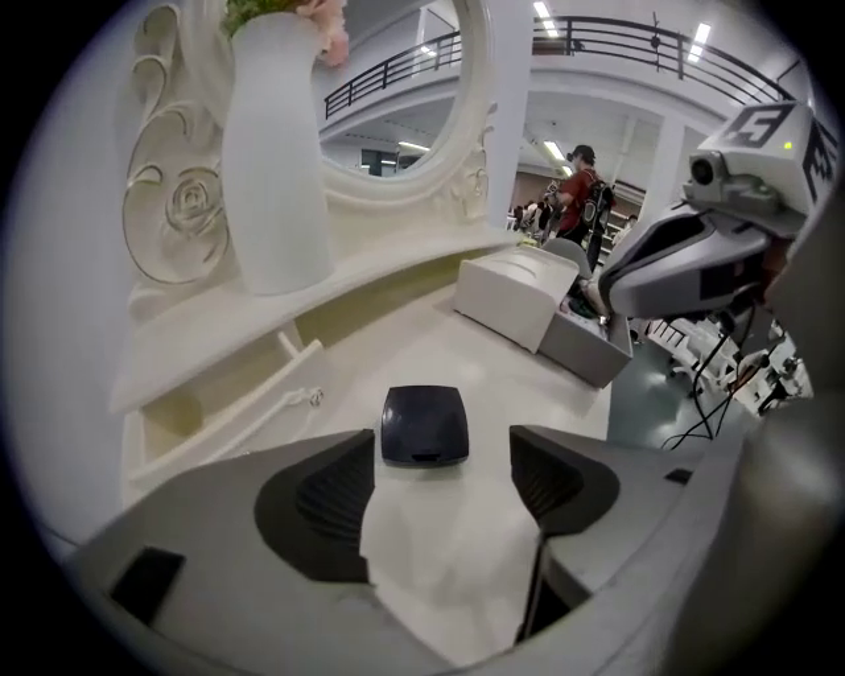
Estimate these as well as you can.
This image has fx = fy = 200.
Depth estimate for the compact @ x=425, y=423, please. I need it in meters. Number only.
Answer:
0.146
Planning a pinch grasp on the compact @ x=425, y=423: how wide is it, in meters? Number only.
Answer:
0.067
